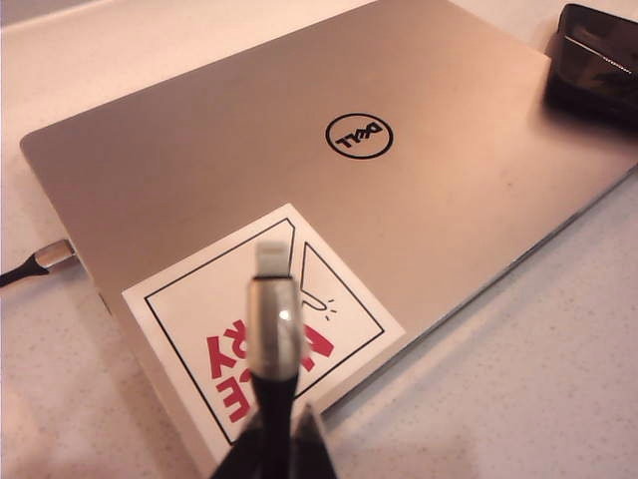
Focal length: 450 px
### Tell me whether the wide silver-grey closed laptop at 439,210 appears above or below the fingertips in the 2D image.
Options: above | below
above

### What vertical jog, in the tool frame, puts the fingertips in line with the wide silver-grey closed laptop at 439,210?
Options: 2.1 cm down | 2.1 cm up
2.1 cm down

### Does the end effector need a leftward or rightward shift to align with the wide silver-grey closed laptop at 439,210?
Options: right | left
right

